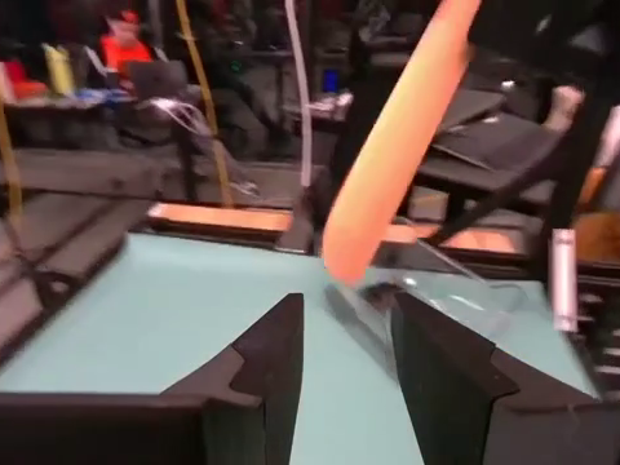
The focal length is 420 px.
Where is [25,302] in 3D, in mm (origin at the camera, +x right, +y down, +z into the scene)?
(-1365, 337, 1973)

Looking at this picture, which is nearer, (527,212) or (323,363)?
(323,363)

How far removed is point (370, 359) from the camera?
0.543 m

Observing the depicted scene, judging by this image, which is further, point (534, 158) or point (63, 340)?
point (534, 158)

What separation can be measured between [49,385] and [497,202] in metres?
0.656

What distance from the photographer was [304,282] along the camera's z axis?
68.7 cm

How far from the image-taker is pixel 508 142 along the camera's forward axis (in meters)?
1.099

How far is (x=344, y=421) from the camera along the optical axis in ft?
1.516

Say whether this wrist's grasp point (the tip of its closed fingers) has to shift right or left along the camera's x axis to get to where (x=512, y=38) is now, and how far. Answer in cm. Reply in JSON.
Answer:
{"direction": "right", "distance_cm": 3.7}

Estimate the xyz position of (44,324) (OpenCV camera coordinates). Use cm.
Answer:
(-37.3, 13.0, 57.9)

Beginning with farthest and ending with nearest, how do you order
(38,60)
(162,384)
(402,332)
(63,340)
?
(38,60), (63,340), (162,384), (402,332)

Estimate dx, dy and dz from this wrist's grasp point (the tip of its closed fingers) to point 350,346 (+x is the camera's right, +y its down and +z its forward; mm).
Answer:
(45, 134, 454)

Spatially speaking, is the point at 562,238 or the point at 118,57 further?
the point at 118,57

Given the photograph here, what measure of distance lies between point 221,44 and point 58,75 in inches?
60.10

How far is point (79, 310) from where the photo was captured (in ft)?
2.005

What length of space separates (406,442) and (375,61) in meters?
0.400

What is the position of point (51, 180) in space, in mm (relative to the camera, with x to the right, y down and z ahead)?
(-2040, -412, 3259)

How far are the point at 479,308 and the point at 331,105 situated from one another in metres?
0.738

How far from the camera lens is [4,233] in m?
2.548

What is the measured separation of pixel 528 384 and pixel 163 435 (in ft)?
0.169

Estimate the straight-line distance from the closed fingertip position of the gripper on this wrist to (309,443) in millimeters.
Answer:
386

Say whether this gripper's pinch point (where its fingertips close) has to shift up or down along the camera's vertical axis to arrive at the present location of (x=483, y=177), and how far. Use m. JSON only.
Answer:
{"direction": "up", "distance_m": 0.147}

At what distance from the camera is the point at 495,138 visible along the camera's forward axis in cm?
111.8

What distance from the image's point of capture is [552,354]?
1.834 ft

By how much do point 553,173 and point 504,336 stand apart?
0.804 feet

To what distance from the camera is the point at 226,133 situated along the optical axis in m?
3.884

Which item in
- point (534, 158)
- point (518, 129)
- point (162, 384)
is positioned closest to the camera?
point (162, 384)
